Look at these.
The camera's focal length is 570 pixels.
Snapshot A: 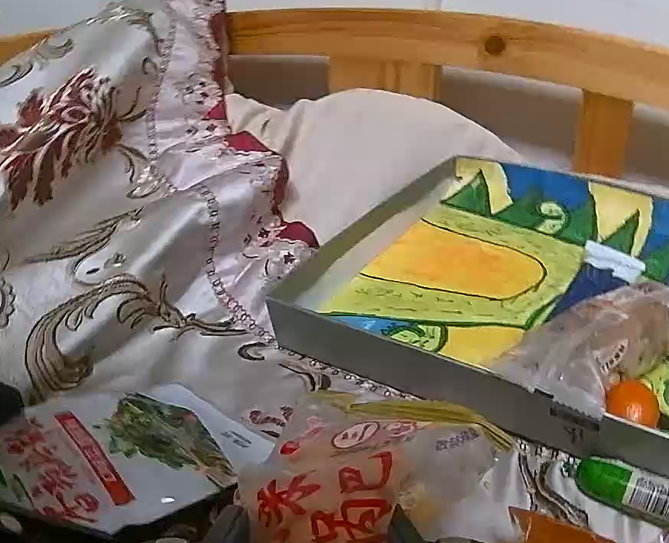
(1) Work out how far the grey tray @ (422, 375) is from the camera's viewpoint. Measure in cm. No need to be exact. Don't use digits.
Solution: Twenty-seven centimetres
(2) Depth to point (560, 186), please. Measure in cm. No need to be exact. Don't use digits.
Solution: Forty-four centimetres
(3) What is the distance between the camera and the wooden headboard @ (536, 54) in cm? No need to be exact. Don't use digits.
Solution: Forty-six centimetres
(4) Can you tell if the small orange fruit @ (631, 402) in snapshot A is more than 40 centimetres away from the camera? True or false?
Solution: False
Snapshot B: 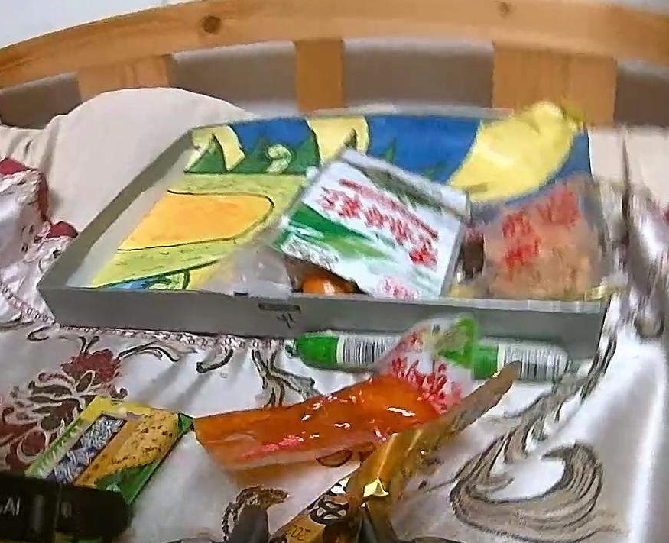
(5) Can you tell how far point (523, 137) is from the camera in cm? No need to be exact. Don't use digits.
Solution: Forty-four centimetres
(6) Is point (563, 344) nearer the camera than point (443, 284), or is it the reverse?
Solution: Point (563, 344)
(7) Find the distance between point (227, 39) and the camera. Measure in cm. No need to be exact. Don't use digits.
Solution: Fifty-four centimetres
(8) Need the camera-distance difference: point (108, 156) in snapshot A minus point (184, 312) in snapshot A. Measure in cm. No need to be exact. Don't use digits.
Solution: Nine centimetres
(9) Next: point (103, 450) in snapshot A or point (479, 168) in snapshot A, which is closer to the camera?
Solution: Point (103, 450) in snapshot A
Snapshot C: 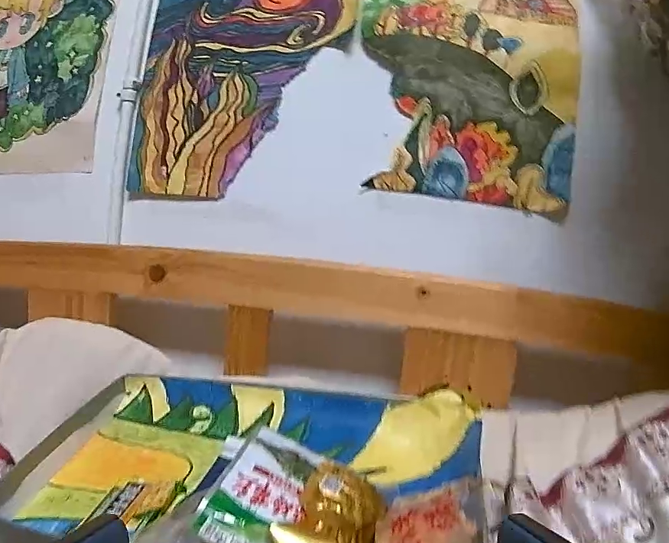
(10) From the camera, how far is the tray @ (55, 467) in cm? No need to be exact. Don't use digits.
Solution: Forty-three centimetres
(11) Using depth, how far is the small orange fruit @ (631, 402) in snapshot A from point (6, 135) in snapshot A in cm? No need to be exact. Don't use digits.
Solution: Forty-seven centimetres
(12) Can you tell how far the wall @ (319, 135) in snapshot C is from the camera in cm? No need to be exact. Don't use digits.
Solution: Sixty-five centimetres
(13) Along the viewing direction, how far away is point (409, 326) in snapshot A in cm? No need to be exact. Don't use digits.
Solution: Thirty-four centimetres
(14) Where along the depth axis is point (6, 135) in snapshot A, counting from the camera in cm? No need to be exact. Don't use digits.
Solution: Forty centimetres
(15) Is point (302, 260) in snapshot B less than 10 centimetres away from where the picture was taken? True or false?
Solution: False
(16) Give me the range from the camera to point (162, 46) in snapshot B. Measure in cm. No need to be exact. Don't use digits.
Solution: Fifty-six centimetres
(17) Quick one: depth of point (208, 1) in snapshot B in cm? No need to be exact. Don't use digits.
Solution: Fifty-three centimetres
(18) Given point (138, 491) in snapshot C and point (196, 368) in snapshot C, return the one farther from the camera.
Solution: Point (196, 368) in snapshot C
